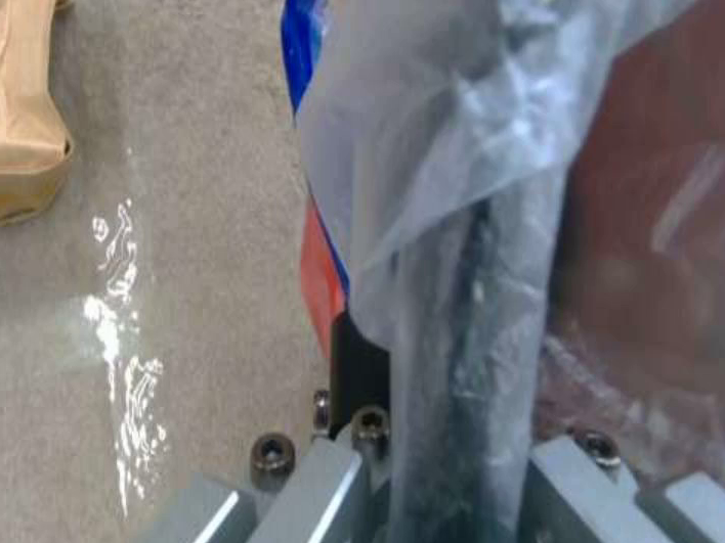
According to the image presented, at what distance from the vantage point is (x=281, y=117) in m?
0.420

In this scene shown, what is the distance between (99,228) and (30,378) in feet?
0.325

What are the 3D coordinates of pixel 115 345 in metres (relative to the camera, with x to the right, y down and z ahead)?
(-0.192, 0.043, 0.381)

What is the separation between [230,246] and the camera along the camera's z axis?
40.5 cm

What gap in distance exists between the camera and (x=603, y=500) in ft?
0.263

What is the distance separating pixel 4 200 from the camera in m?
0.340

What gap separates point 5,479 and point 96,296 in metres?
0.120

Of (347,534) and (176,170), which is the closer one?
(347,534)

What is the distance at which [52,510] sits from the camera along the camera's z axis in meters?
0.364

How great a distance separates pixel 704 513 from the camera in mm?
78

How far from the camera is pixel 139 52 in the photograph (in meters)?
0.398

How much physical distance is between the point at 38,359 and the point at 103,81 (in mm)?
169

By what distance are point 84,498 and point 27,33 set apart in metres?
0.250

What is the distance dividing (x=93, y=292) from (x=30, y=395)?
2.88 inches

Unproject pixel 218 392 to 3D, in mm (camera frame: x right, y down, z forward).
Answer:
(-115, 73, 396)

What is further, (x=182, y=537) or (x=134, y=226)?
(x=134, y=226)

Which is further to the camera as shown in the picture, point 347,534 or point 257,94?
point 257,94

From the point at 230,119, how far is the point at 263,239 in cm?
7.8

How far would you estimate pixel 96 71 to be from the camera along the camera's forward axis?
1.279ft

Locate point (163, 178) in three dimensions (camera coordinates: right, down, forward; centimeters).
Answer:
(-15.8, -5.6, 39.6)

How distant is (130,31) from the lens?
0.397m
